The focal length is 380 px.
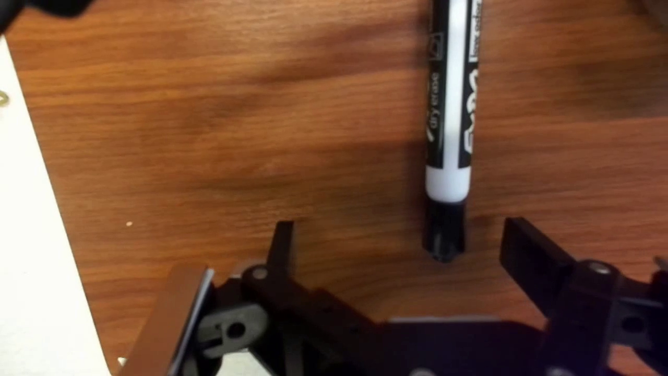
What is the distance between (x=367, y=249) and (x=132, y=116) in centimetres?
11.5

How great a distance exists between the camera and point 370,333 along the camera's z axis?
8.4 centimetres

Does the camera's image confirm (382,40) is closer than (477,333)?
No

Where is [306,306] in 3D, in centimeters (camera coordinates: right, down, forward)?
(-0.7, 2.9, 9.3)

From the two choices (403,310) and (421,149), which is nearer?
(421,149)

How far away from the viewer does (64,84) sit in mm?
157

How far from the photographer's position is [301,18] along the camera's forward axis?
14.4cm

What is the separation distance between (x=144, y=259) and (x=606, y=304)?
0.178 meters

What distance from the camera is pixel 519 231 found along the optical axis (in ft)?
0.485

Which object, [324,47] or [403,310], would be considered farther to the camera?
[403,310]

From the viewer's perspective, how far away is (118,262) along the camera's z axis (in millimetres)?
181

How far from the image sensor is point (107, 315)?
190 millimetres

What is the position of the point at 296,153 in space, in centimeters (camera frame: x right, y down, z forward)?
(-1.6, -1.5, 16.0)

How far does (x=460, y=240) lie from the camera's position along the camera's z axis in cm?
15.4

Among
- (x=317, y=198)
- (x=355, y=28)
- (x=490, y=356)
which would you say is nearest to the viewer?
(x=490, y=356)

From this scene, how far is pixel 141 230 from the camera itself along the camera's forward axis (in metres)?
0.175

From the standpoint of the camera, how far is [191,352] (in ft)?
0.276

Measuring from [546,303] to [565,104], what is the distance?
0.247 feet

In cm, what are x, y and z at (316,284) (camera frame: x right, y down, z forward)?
(-0.8, 4.4, 17.8)

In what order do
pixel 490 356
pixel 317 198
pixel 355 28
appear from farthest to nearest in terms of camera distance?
pixel 317 198, pixel 355 28, pixel 490 356

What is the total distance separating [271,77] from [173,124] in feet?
0.152

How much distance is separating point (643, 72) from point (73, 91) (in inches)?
8.76

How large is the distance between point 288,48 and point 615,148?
0.134 meters
